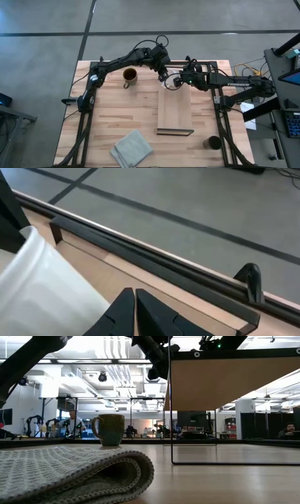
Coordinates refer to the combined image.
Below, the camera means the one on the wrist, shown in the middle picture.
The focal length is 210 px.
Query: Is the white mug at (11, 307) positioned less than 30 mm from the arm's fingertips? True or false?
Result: False
